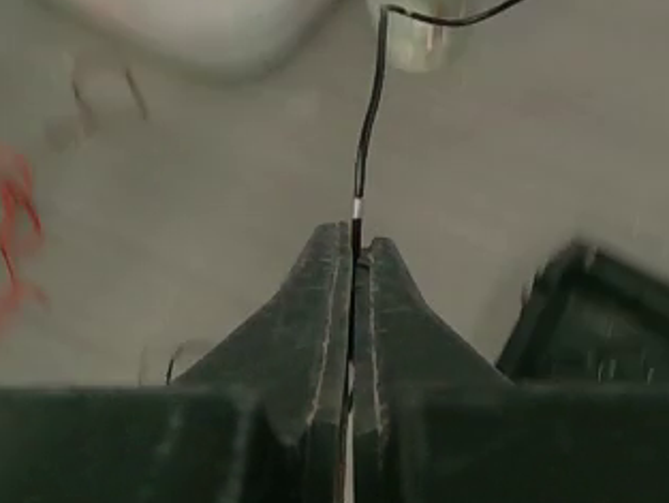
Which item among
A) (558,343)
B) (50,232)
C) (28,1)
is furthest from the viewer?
(28,1)

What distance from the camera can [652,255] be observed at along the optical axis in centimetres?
51.0

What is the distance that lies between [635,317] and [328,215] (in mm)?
204

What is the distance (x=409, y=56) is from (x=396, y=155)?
67 mm

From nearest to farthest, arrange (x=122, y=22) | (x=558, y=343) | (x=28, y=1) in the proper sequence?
(x=558, y=343), (x=122, y=22), (x=28, y=1)

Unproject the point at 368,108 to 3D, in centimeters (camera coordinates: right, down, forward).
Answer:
(2.5, -10.3, 59.0)

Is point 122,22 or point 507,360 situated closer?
point 507,360

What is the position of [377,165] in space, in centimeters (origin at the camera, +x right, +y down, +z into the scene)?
(2.9, -5.9, 56.8)

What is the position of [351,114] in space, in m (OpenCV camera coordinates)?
(0.012, -0.098, 0.589)

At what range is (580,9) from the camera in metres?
0.595

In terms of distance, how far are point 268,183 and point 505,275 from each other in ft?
0.567

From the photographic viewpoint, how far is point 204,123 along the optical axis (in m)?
0.607

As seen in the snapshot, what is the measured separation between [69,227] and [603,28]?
15.93 inches

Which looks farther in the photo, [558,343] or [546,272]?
[558,343]

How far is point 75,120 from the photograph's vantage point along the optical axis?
0.627 metres

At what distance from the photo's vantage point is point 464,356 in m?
0.093

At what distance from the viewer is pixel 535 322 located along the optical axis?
0.448 metres

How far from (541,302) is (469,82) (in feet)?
0.660

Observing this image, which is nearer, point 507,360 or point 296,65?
point 507,360

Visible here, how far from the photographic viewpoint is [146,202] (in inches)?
23.08

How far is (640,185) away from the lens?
1.742 ft

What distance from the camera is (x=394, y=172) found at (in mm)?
564

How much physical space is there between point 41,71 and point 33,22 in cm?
5.5
